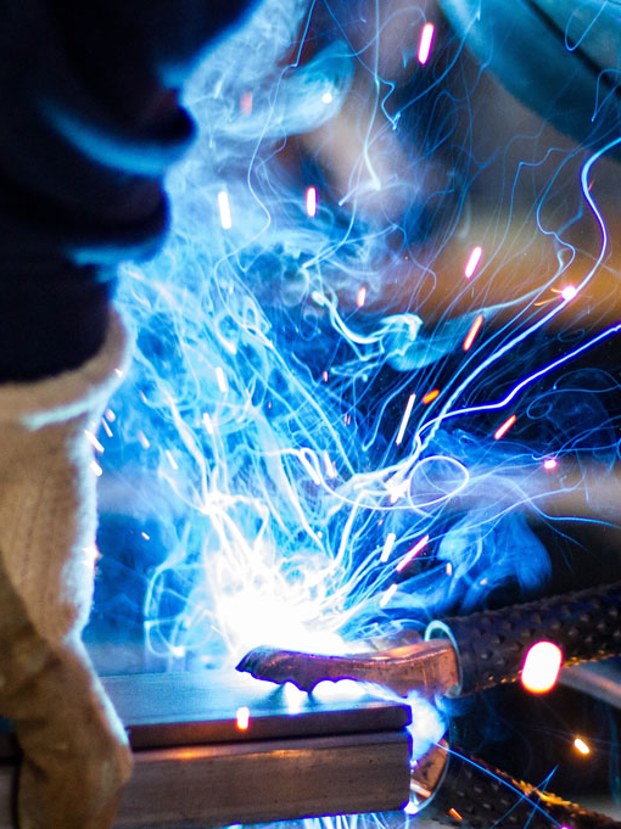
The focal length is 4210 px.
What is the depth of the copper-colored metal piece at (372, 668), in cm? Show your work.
Edge pixels: (237, 668), (457, 657)
Real size ≈ 7.3 cm
Apparent size = √((457 − 237)² + (668 − 657)²) = 220 px
Distance = focal length × real size ÷ apparent size = 4210 × 7.3 ÷ 220 = 139.7 cm
